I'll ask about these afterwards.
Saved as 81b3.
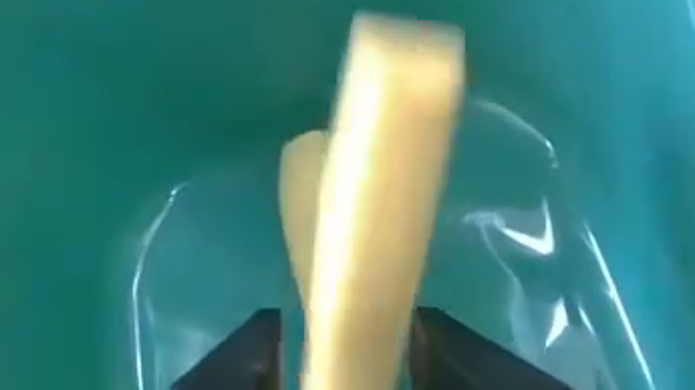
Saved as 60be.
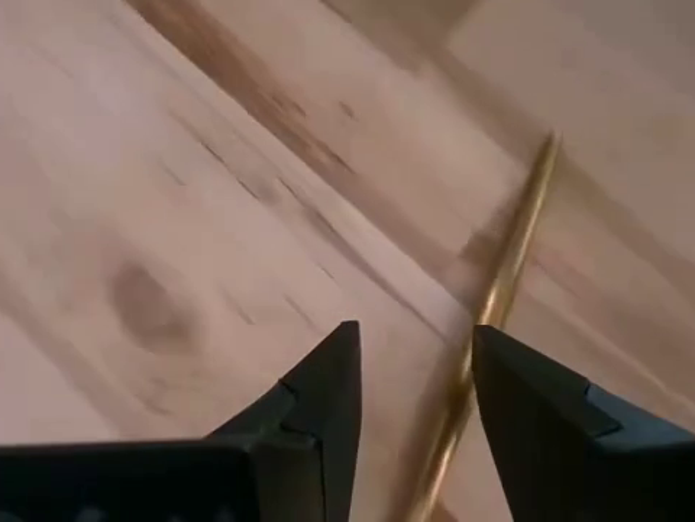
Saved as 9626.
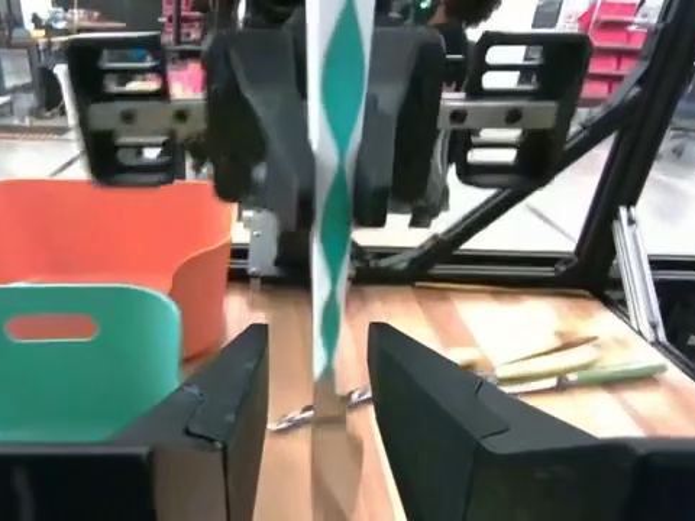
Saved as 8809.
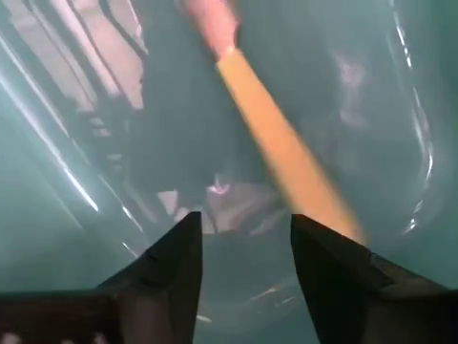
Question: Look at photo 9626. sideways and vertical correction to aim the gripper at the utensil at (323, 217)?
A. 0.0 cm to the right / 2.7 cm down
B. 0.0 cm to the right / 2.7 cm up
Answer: B.

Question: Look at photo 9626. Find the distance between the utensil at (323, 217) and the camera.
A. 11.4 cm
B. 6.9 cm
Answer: A.

